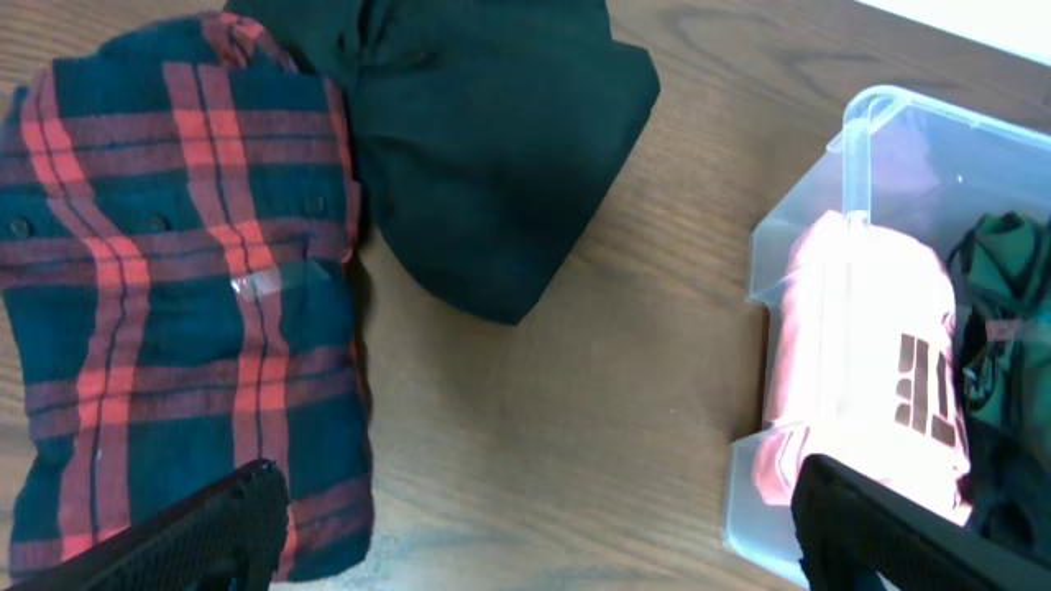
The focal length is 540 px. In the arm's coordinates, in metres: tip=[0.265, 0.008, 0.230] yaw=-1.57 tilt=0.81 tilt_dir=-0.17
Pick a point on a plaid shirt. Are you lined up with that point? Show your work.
Plaid shirt: at (181, 196)
Spot straight below the gripper: (456, 483)
Offset right in the image ≈ -0.150 m
Offset up in the image ≈ 0.136 m
Image right, in the arm's axes = (cos(yaw), sin(yaw)) = (cos(-1.57), sin(-1.57)) = (0.001, -1.000)
Image up, in the arm's axes = (-sin(yaw), cos(yaw)) = (1.000, 0.001)
Move = offset right × image right + offset up × image up = -0.150 × (0.001, -1.000) + 0.136 × (1.000, 0.001) = (0.136, 0.150) m
Target = tip + move = (0.265, 0.008) + (0.136, 0.150) = (0.401, 0.158) m
Length of the move = √(0.136² + 0.150²) = 0.202 m
Lined up (within 0.02 m)? 0.202 ≥ 0.02, so no
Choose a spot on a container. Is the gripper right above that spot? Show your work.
Container: at (925, 166)
Spot straight below the gripper: (456, 483)
Offset right in the image ≈ 0.273 m
Offset up in the image ≈ 0.187 m
Image right, in the arm's axes = (cos(yaw), sin(yaw)) = (cos(-1.57), sin(-1.57)) = (0.001, -1.000)
Image up, in the arm's axes = (-sin(yaw), cos(yaw)) = (1.000, 0.001)
Move = offset right × image right + offset up × image up = 0.273 × (0.001, -1.000) + 0.187 × (1.000, 0.001) = (0.187, -0.273) m
Target = tip + move = (0.265, 0.008) + (0.187, -0.273) = (0.452, -0.265) m
Length of the move = √(0.187² + (-0.273)²) = 0.331 m
Lined up (within 0.02 m)? 0.331 ≥ 0.02, so no
